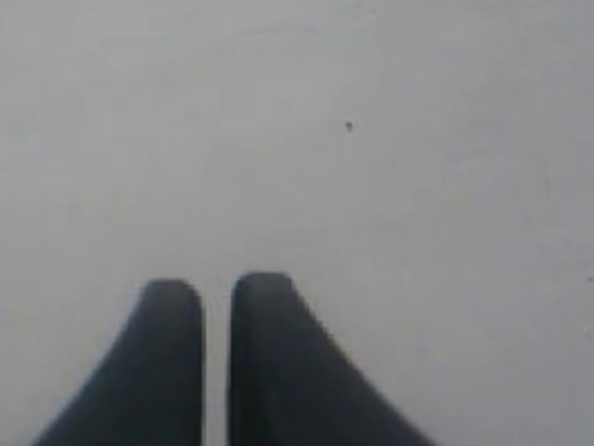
The depth at the point at (137,93) is 31.1 cm.
Out of the point at (523,166) and the point at (225,25), the one further from the camera is the point at (225,25).
Straight-line distance, the point at (225,25) to the point at (113,234): 7.3 cm.
The z-distance from the camera to the point at (30,119) is 31.5 cm.
The camera sees the point at (59,10) at a depth of 34.1 cm.
The depth of the point at (113,234) is 28.5 cm.
From the viewpoint of this photo, the point at (61,245) is 28.7 cm away.
